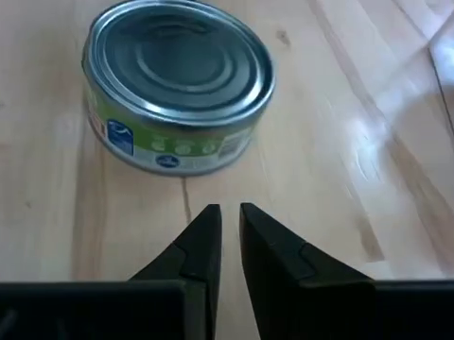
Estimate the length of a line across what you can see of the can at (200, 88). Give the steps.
Real span ≈ 7.6 cm
Edge pixels: (87, 88), (273, 88)
Apparent span = 273 − 87 = 186 px
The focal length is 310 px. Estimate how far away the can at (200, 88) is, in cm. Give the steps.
Distance from the camera = focal length × real span / apparent span = 310 × 7.6 / 186 = 12.7 cm
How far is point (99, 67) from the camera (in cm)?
11.6
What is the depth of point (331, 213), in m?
0.15
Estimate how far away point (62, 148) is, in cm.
13.3
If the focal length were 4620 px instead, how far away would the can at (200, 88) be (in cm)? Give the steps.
Distance from the camera = focal length × real span / apparent span = 4620 × 7.6 / 186 = 188.8 cm
